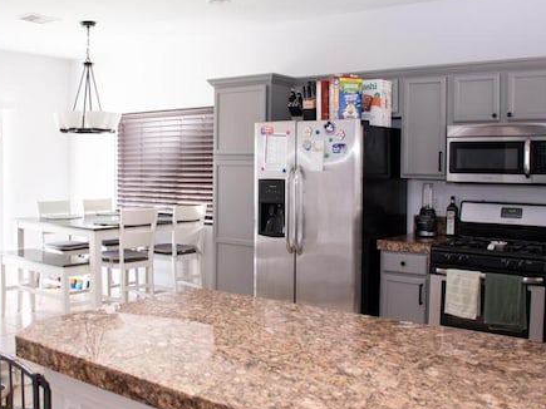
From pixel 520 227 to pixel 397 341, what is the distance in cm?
276

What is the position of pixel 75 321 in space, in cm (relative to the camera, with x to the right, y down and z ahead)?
(-60, 36, 183)

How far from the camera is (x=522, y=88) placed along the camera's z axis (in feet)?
12.6

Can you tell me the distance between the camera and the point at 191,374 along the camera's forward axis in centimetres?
139

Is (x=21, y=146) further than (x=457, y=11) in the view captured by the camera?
Yes

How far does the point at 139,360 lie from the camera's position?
148cm

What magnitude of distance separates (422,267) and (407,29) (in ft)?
6.21

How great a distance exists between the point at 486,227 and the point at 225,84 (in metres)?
2.30

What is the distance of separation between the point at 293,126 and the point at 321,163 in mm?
352

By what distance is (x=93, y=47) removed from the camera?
6459 millimetres

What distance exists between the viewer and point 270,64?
5409mm

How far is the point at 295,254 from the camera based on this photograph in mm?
4223

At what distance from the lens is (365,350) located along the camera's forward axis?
159cm

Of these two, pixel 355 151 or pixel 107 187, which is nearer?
pixel 355 151

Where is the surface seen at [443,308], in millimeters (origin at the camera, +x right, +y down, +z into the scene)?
(1092, 661, 3877)

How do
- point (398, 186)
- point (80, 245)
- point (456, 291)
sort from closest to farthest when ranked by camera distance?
point (456, 291), point (398, 186), point (80, 245)

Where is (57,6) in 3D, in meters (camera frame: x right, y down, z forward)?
(-1.73, -1.58, 4.72)

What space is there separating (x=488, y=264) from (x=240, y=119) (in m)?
2.19

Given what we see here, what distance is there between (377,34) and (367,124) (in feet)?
3.55

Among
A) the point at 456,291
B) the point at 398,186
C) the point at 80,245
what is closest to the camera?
the point at 456,291

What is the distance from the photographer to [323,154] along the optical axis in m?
4.05

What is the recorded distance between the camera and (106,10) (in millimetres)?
4845

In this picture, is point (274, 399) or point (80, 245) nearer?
point (274, 399)
